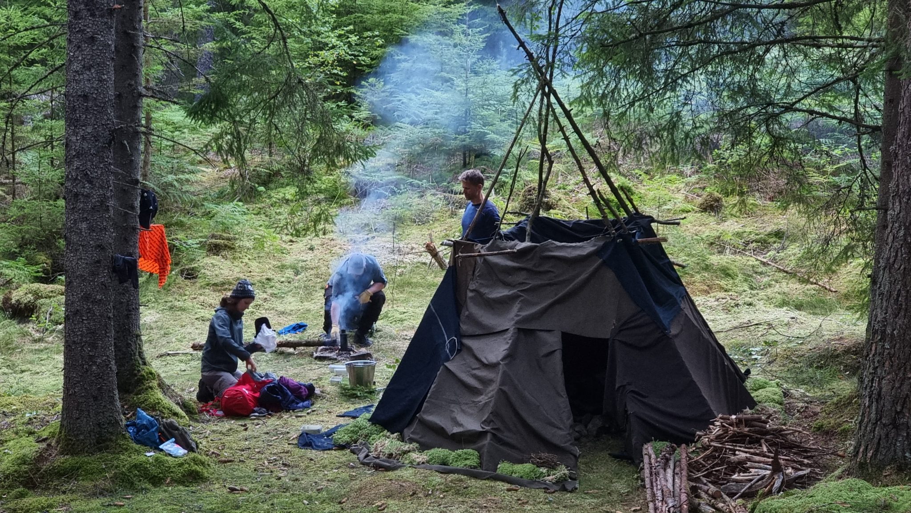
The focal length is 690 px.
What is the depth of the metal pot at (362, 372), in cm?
729.7
